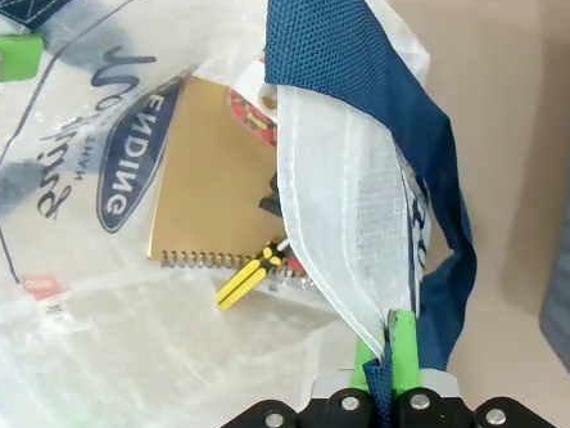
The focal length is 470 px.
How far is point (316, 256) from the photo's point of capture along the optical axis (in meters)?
0.118

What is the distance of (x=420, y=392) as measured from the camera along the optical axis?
3.81 inches

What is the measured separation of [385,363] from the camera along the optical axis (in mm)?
115

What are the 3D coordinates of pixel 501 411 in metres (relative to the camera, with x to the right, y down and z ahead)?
(0.045, 0.043, 0.085)

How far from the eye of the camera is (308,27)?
0.340ft

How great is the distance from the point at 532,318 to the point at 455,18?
283 mm

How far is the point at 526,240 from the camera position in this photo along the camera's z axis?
0.366 metres

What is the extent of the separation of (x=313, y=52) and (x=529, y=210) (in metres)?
0.335

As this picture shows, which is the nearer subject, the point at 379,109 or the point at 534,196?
the point at 379,109

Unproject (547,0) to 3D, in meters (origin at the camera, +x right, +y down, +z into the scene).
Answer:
(0.244, -0.205, 0.355)

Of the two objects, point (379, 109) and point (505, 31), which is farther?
point (505, 31)

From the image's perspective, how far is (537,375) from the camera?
364 mm

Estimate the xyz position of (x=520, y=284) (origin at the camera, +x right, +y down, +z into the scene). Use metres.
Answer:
(0.207, 0.063, 0.368)

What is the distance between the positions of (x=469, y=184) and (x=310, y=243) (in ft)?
0.992

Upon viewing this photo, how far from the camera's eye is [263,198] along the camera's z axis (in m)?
0.355

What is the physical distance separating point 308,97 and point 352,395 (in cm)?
7.1

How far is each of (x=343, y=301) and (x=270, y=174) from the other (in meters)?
0.242

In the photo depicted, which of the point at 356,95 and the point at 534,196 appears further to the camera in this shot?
the point at 534,196

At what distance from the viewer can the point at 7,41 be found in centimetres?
17.8

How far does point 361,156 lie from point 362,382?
0.059 metres

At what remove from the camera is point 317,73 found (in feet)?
0.350
